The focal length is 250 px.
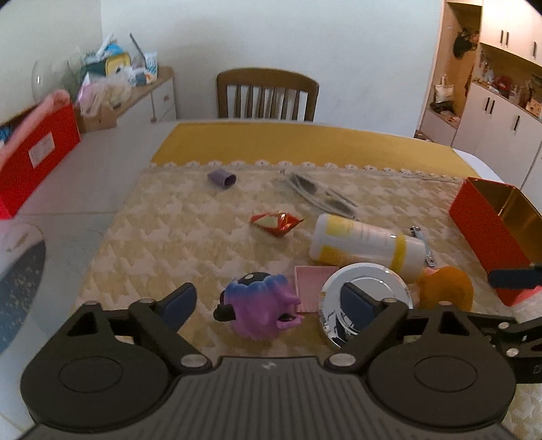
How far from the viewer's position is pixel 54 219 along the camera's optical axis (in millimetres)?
263

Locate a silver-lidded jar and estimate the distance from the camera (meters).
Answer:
[365, 277], 0.183 meters

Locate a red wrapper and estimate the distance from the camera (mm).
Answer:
(276, 222), 247 mm

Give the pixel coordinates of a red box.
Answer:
(34, 156)

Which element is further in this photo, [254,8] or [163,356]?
[254,8]

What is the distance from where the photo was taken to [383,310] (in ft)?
0.31

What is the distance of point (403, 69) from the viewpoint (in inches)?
37.44

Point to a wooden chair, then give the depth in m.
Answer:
(267, 77), 0.921 m

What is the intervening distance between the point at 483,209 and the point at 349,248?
8.39 inches

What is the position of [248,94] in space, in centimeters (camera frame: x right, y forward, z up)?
(-9.0, 101.0, 58.0)

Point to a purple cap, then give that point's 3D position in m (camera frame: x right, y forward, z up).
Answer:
(222, 178), at (-0.058, 0.308, 0.059)

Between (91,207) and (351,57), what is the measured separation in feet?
3.82

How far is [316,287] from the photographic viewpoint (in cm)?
21.2

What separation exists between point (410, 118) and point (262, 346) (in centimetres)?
141.2

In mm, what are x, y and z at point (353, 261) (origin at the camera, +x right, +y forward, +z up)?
(72, 206, -30)

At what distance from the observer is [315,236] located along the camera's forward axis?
0.702 feet

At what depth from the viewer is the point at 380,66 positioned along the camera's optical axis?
3.117 ft

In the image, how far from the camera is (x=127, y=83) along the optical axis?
59.9 centimetres

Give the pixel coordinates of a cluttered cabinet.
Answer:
(136, 88)

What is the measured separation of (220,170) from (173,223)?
9.7cm

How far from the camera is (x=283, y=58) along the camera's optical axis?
93.0 cm

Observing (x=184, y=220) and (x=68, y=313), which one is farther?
(x=184, y=220)

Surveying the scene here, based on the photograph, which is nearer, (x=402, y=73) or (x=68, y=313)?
(x=68, y=313)
